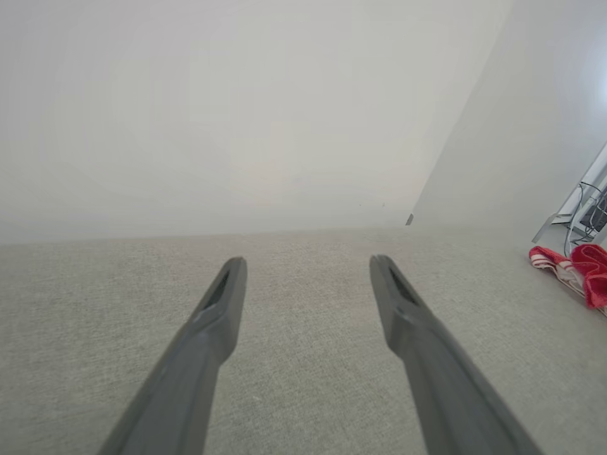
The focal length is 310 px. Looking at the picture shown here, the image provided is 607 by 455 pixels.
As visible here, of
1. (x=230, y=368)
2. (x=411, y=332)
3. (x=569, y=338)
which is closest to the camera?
(x=411, y=332)

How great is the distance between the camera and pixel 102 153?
37.5 centimetres

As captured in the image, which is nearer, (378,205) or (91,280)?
(91,280)

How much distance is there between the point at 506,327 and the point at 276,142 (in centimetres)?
37.7

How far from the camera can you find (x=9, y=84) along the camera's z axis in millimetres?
300

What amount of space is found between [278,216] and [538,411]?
1.420ft

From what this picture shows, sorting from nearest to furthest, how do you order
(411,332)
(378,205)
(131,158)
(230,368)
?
(411,332) → (230,368) → (131,158) → (378,205)

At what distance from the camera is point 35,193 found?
1.190ft

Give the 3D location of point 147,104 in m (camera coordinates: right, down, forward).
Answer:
(-0.187, -0.148, 0.369)

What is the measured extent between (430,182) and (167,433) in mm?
790

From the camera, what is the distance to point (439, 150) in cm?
68.7

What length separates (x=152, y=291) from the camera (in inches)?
9.23

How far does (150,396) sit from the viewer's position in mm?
62

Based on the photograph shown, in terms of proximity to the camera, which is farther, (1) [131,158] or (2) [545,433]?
(1) [131,158]

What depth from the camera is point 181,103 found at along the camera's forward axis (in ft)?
1.266

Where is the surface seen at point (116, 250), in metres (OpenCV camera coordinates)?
(-0.158, 0.020, 0.266)

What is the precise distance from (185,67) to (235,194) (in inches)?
7.57

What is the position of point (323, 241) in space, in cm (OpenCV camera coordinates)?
(2.2, 1.6, 34.6)

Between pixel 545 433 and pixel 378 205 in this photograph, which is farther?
pixel 378 205

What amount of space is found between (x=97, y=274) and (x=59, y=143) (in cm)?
20.9

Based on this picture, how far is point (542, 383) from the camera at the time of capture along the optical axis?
23.9cm

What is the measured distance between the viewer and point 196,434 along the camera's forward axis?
6.4 cm
